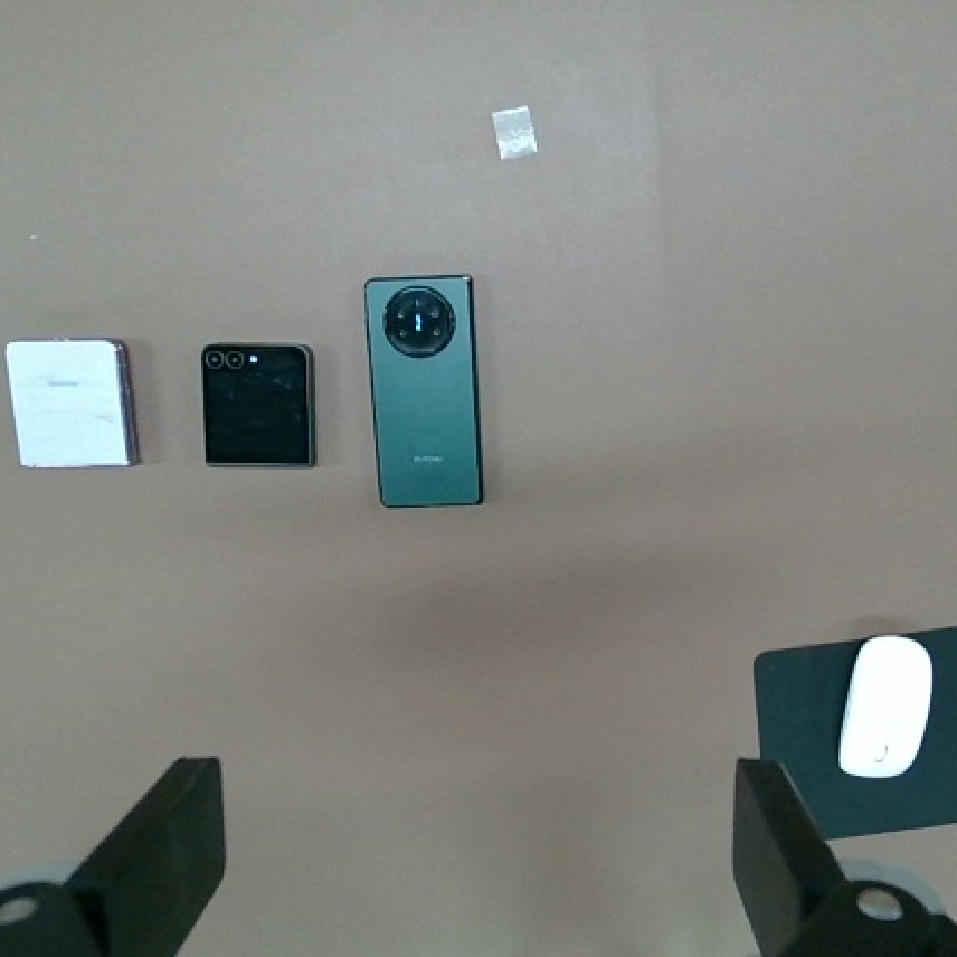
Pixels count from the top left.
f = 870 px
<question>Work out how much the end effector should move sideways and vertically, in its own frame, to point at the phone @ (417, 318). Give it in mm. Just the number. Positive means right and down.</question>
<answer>(-68, -114)</answer>
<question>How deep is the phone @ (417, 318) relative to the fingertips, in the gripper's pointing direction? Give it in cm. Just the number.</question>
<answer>42.2</answer>
